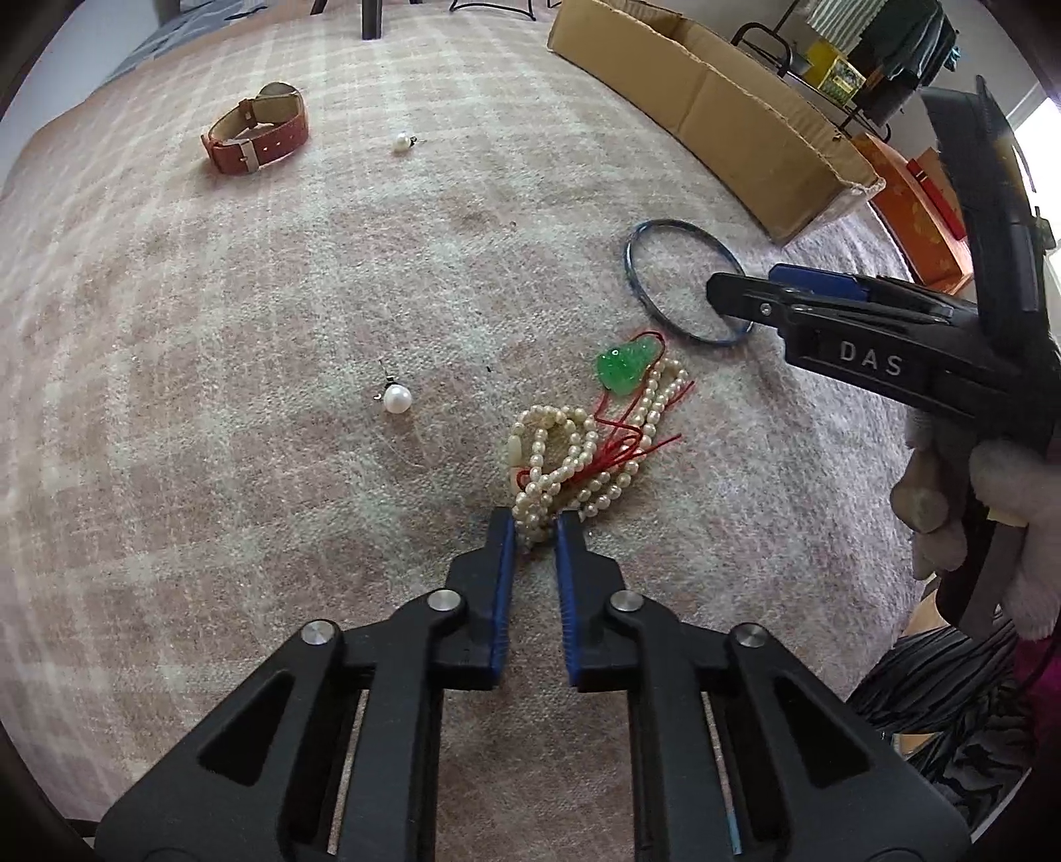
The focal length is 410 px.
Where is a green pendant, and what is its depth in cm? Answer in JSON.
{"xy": [621, 366], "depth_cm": 14.3}
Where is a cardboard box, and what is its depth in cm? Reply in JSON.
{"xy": [742, 121], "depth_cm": 16.4}
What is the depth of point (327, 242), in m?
0.131
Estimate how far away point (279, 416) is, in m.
0.110
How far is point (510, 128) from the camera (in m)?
0.177
